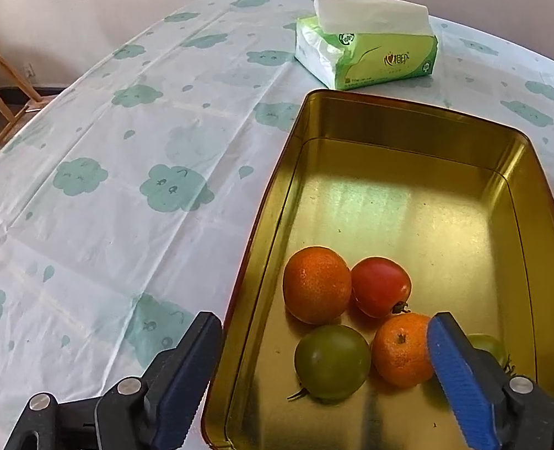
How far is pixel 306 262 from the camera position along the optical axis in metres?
0.164

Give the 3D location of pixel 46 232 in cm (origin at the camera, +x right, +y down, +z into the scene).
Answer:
(-19.3, 0.5, 23.5)

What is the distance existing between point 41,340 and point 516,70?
618 mm

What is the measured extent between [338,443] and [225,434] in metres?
0.057

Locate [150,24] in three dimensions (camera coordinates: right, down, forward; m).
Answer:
(-0.451, -0.671, 0.953)

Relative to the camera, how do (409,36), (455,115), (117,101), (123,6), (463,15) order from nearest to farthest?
(455,115) → (409,36) → (117,101) → (463,15) → (123,6)

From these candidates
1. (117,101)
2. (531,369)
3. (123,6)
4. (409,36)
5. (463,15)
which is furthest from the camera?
(123,6)

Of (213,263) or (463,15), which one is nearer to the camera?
(213,263)

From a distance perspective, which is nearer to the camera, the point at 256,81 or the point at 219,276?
the point at 219,276

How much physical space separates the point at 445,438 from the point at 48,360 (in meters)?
0.242

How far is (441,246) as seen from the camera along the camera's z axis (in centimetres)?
20.6

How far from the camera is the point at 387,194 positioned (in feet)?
0.766

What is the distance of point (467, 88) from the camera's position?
32.5 centimetres

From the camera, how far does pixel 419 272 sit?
0.644 ft

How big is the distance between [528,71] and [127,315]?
1.888 feet

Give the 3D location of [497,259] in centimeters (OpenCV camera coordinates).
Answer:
(14.9, 2.4, 19.6)

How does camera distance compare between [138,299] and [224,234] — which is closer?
[138,299]

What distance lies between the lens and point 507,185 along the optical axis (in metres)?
0.232

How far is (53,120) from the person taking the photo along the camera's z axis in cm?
33.5

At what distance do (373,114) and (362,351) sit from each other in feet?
0.564

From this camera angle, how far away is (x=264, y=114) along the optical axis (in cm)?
29.7

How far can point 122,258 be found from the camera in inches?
8.50

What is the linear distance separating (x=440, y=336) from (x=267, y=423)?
0.341 ft
